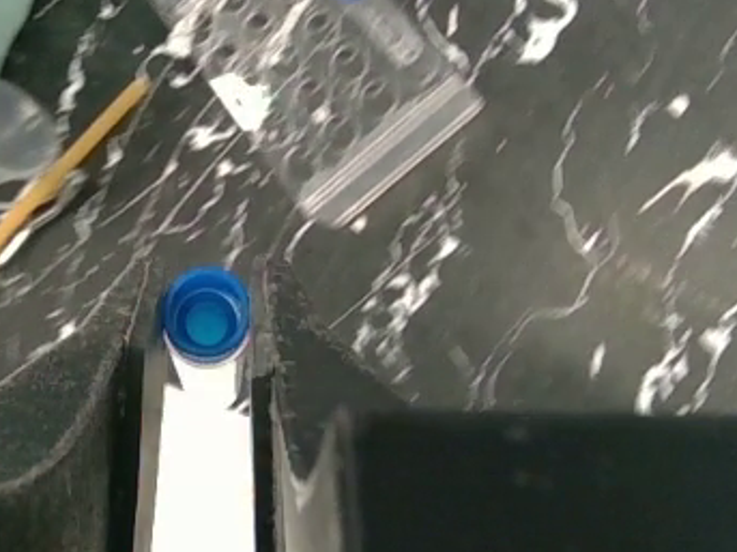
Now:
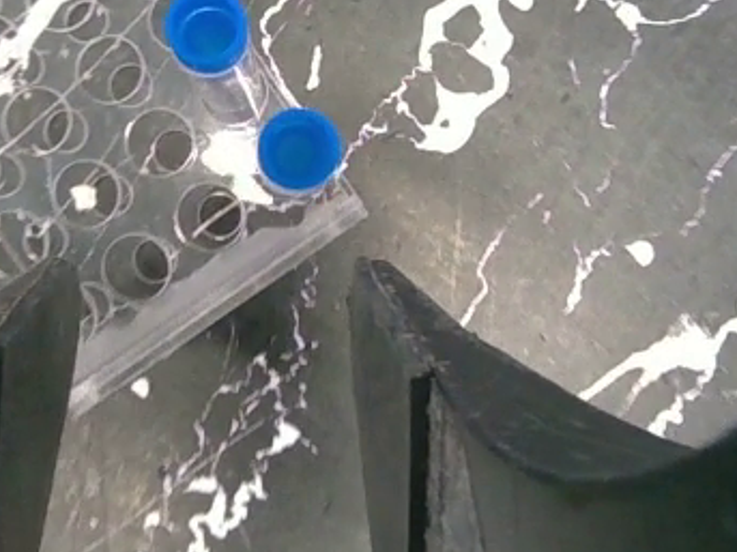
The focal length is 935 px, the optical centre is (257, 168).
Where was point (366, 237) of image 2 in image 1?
[489, 120]
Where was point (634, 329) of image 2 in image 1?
[679, 157]
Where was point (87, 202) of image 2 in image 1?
[321, 118]
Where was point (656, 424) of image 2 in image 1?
[703, 219]
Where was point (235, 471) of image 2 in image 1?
[418, 270]
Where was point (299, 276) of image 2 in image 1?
[451, 147]
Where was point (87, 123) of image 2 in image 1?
[321, 72]
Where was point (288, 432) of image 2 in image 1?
[451, 243]
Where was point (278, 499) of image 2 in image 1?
[447, 286]
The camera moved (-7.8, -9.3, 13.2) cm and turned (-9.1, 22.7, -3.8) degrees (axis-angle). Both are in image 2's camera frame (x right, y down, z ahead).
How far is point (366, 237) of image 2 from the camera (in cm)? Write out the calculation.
Match in image 1: (489, 120)
Lens distortion: small
Without the rotation = (489, 120) rotated by (9.1, -22.7, 3.8) degrees = (121, -28)
Parallax in y = -28 - 237 = -265 px
Pixels from centre = -28 - 168 = -196 px
Depth = (focal length * move down - pixels from centre * move ahead) / parallax = (935 * (-9.3) - (-196) * 13.2) / (-265) = (-8695.5 - (-2587.2)) / (-265) = -6108.3 / (-265) = 23.1 cm
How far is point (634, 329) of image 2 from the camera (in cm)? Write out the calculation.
Match in image 1: (679, 157)
Lens distortion: small
Without the rotation = (679, 157) rotated by (9.1, -22.7, 3.8) degrees = (290, 27)
Parallax in x = 290 - 634 = -344 px
Pixels from centre = 290 - 257 = 33 px
Depth = (focal length * move right - pixels from centre * move ahead) / parallax = (935 * (-7.8) - 33 * 13.2) / (-344) = (-7293 - 435.6) / (-344) = -7728.6 / (-344) = 22.5 cm
